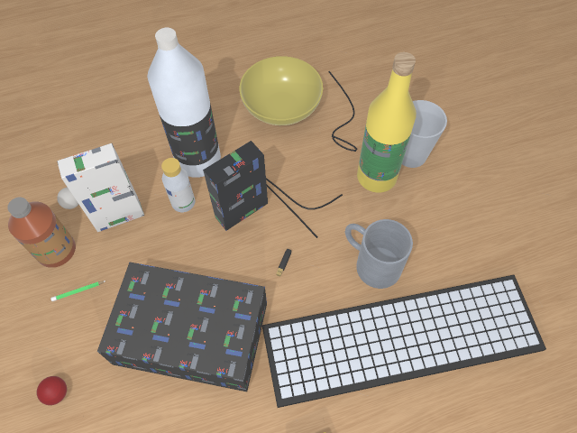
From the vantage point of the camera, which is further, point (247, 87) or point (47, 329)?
point (247, 87)

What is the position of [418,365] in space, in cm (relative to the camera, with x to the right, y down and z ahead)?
(20.2, 23.2, 86.9)

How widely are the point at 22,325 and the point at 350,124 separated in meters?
0.695

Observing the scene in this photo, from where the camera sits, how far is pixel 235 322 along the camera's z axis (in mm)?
839

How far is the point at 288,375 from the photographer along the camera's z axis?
864 mm

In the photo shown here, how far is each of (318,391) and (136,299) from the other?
31.1cm

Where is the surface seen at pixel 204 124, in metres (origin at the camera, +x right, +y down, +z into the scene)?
(-0.142, -0.155, 0.945)

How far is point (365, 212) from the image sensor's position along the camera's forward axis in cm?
102.0

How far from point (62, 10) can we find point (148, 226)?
0.619m

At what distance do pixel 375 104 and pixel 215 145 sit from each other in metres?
0.309

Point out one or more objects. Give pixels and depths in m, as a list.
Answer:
- cup (424, 126): 1.047 m

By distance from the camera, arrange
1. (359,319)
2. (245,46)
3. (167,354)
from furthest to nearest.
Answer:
(245,46), (359,319), (167,354)

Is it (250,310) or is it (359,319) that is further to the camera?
(359,319)

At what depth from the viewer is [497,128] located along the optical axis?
43.67 inches

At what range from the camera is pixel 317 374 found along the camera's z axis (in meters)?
0.864

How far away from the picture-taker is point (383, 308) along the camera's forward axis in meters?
0.915

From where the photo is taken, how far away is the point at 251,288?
2.838ft

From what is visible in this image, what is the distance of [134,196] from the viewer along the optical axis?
0.959 meters
